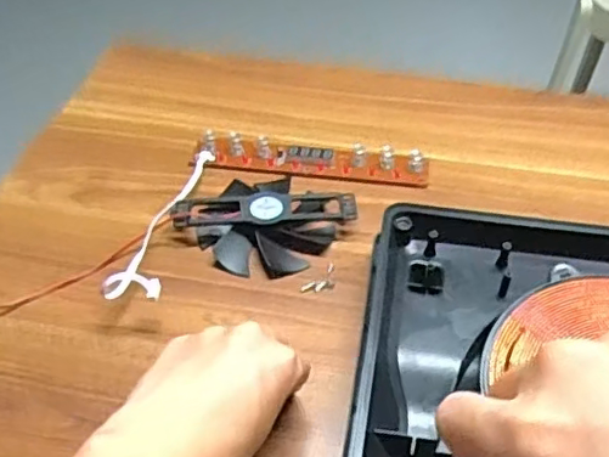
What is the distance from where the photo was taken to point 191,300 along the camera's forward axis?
51.0 cm

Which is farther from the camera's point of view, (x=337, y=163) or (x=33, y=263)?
(x=337, y=163)

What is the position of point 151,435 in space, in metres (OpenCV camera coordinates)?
(-0.067, 0.091, 0.314)

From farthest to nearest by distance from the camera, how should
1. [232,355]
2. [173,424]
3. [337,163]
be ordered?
[337,163] > [232,355] > [173,424]

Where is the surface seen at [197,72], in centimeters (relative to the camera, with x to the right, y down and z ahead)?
(-11.0, -16.1, 73.5)

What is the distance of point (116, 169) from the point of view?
61.6 cm

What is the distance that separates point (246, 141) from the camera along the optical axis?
0.634 m

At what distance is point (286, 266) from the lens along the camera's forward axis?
53.4 centimetres

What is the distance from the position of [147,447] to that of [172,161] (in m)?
0.357

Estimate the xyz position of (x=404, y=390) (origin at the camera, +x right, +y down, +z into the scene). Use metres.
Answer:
(0.060, 0.098, 0.424)

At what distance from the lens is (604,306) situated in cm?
41.8

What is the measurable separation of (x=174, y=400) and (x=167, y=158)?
1.098 feet

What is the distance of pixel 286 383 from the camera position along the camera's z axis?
363mm

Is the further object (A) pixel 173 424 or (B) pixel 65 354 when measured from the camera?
(B) pixel 65 354

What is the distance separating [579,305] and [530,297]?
0.094 ft

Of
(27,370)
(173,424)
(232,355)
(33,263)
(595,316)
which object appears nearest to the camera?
(173,424)

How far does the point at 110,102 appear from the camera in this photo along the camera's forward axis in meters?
0.701

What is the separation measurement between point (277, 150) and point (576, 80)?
1.457 meters

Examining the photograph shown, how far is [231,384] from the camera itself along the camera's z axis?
1.128 feet

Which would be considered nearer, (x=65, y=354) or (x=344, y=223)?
(x=65, y=354)

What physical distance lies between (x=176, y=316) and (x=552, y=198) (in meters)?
0.323

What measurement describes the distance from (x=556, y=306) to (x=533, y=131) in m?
0.281

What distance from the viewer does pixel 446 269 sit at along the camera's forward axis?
1.610 feet
